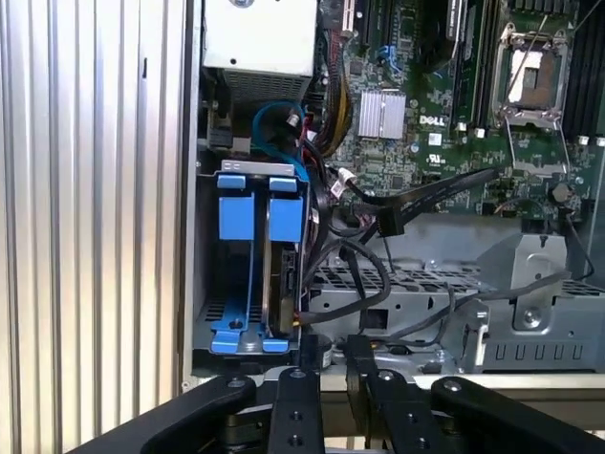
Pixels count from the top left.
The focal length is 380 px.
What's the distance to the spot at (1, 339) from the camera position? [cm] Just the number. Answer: 36.8
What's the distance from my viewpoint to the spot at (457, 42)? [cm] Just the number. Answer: 29.7
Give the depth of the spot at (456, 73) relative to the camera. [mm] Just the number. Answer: 369
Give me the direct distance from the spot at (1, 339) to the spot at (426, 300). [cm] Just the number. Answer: 40.8
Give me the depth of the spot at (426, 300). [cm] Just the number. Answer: 31.3
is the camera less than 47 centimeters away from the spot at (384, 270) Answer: yes
